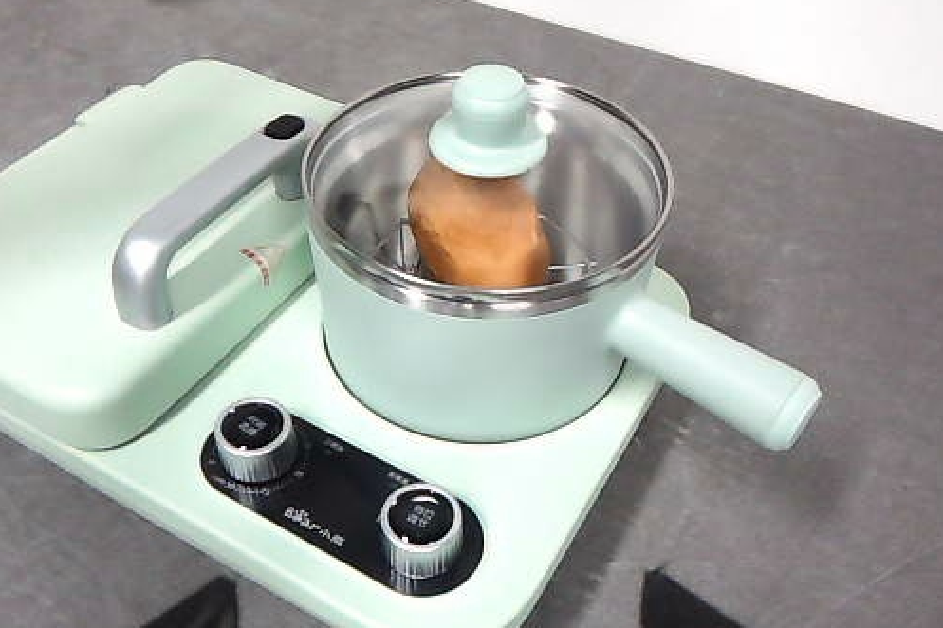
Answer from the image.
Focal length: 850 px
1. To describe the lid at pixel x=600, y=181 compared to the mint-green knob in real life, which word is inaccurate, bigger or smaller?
smaller
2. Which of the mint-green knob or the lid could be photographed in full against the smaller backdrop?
the mint-green knob
